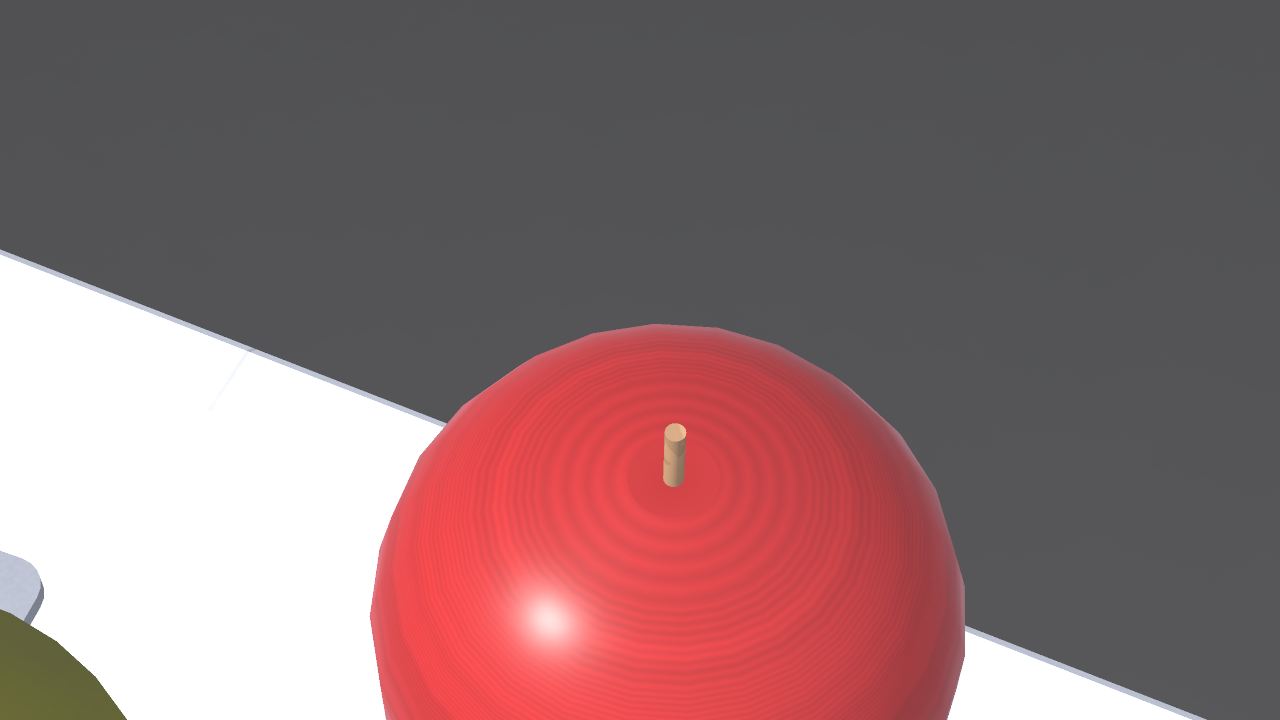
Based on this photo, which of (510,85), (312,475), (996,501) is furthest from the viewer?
(510,85)

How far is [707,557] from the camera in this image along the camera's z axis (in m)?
0.294

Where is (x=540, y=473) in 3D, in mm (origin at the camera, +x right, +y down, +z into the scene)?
(-12, 14, 302)

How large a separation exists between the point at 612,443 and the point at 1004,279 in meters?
0.979

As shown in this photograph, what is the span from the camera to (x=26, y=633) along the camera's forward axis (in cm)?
21.8

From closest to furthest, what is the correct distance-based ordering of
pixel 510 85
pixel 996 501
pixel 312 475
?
1. pixel 312 475
2. pixel 996 501
3. pixel 510 85

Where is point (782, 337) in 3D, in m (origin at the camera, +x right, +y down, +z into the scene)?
(0.070, -0.011, 1.241)

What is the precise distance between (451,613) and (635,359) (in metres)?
0.040

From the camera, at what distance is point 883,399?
1222 mm

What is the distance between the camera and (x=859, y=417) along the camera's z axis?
1.037ft

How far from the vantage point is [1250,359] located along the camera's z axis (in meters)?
1.237

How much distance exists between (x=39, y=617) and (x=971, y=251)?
94.4cm

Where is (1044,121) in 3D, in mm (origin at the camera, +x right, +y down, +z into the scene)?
(212, -125, 1319)

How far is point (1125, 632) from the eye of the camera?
1.152 metres

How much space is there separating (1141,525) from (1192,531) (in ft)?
0.078

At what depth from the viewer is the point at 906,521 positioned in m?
0.309

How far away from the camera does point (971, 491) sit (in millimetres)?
1193

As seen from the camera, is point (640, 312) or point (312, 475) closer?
point (312, 475)

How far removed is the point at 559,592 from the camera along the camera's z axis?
295 mm

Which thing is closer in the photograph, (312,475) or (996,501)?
(312,475)

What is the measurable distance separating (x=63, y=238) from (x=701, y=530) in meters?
1.023

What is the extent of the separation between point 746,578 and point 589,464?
2.4cm
